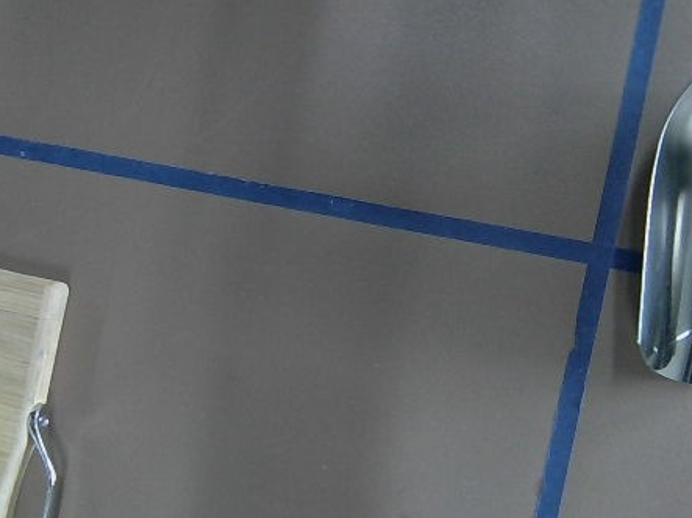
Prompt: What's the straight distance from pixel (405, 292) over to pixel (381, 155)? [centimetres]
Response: 6.7 centimetres

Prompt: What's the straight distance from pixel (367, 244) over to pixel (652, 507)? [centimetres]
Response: 17.6 centimetres

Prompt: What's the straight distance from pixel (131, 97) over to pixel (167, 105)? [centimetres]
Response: 1.9 centimetres

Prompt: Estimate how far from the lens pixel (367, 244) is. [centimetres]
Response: 34.8 centimetres

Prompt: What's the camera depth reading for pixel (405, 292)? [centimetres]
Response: 34.5 centimetres

